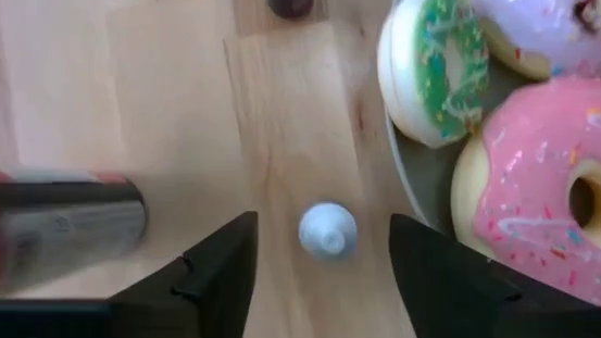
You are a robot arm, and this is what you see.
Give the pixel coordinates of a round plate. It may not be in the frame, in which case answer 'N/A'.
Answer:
(416,184)
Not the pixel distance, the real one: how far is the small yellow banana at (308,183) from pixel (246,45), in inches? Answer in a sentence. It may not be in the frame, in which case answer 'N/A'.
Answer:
N/A
